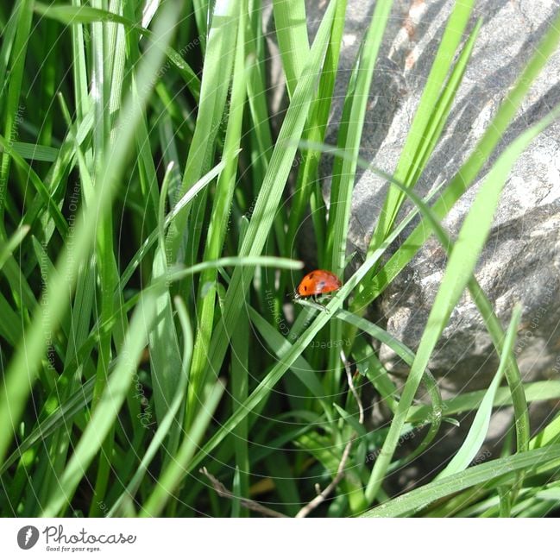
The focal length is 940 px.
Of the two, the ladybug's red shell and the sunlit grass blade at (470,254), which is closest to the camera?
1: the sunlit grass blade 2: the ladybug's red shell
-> 1
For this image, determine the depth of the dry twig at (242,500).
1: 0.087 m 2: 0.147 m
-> 2
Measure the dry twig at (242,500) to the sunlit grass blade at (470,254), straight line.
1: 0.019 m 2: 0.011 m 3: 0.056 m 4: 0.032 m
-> 3
